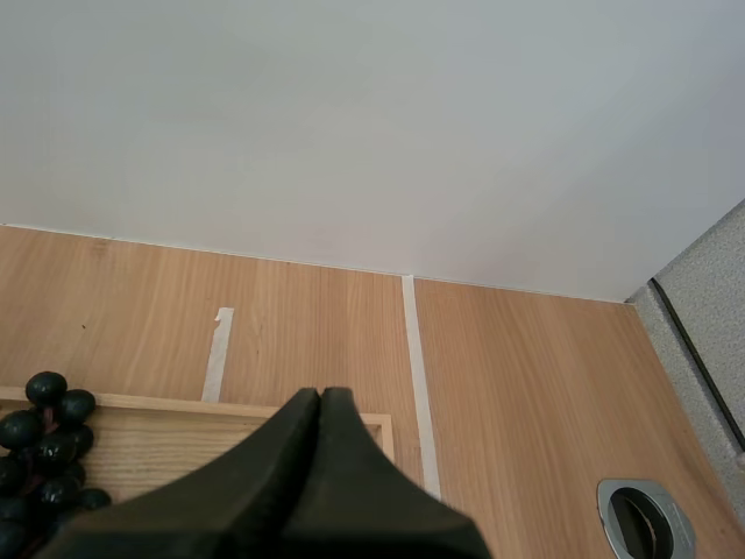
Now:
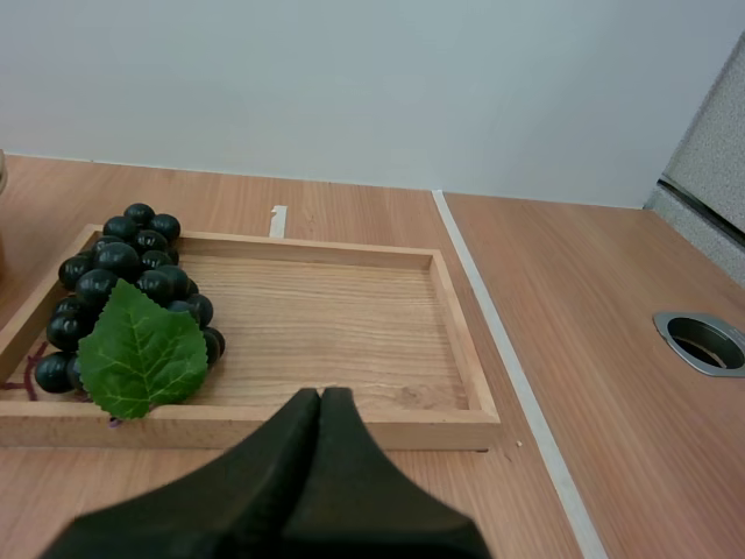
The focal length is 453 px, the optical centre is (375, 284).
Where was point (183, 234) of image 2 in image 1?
[100, 402]
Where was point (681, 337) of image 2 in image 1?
[620, 512]
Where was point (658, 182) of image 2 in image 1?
[649, 280]
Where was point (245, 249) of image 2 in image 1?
[173, 415]
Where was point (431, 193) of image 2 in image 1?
[400, 281]
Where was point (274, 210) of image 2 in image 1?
[218, 316]
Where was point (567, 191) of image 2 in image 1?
[548, 285]
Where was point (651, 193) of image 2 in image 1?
[637, 289]
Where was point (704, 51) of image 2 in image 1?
[730, 181]
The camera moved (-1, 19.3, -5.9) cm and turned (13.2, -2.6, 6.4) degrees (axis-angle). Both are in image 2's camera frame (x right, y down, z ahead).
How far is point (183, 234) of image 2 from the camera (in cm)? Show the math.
Same point in image 1: (100, 402)
Lens distortion: small
Without the rotation = (100, 402) rotated by (-13.2, 2.6, -6.4) degrees = (123, 550)
Disparity in y = 550 - 234 = 316 px
Pixels from centre = 550 - 284 = 266 px
Depth = (focal length * move down - pixels from centre * move ahead) / disparity = (453 * 19.3 - 266 * (-5.9)) / 316 = (8742.9 - (-1569.4)) / 316 = 10312.3 / 316 = 32.6 cm
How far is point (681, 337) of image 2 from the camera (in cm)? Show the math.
Same point in image 1: (620, 512)
Lens distortion: small
Without the rotation = (620, 512) rotated by (-13.2, 2.6, -6.4) degrees = (725, 635)
Disparity in y = 635 - 337 = 298 px
Pixels from centre = 635 - 284 = 351 px
Depth = (focal length * move down - pixels from centre * move ahead) / disparity = (453 * 19.3 - 351 * (-5.9)) / 298 = (8742.9 - (-2070.9)) / 298 = 10813.8 / 298 = 36.3 cm
